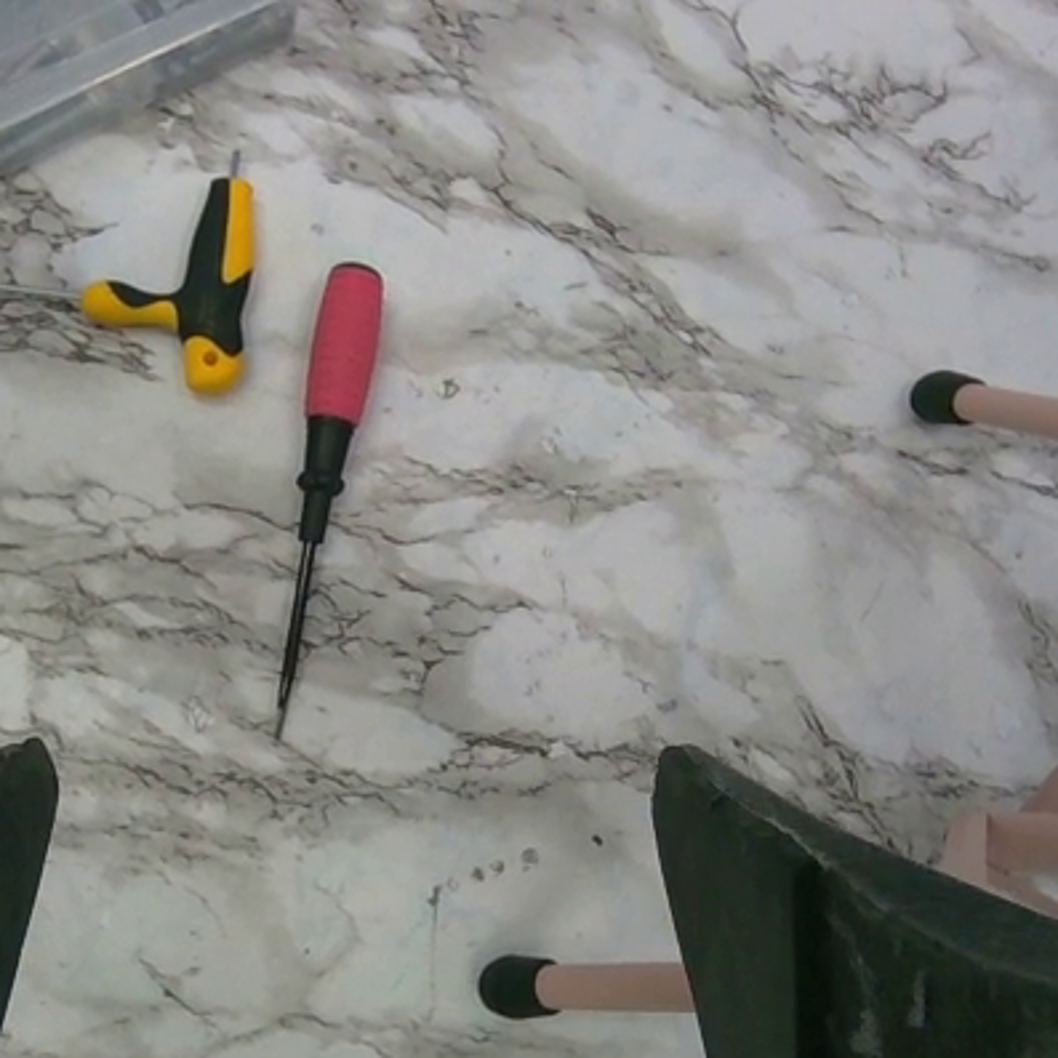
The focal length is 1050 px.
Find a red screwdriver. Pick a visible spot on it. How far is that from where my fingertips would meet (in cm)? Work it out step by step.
Where the fingertips would meet: pixel (348, 773), depth ≈ 14.9 cm
Red screwdriver: pixel (347, 321), depth ≈ 35.1 cm
Forward = object depth - fingertip depth = 35.1 - 14.9 = 20.2 cm
Right of the fingertips ≈ -0.8 cm
Down from the fingertips ≈ -12.5 cm
Total distance = √(forward² + right² + down²) = √(20.2² + (-0.8)² + (-12.5)²) = 23.8 cm
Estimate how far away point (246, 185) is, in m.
0.36
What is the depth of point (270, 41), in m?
0.38
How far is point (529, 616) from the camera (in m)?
0.37
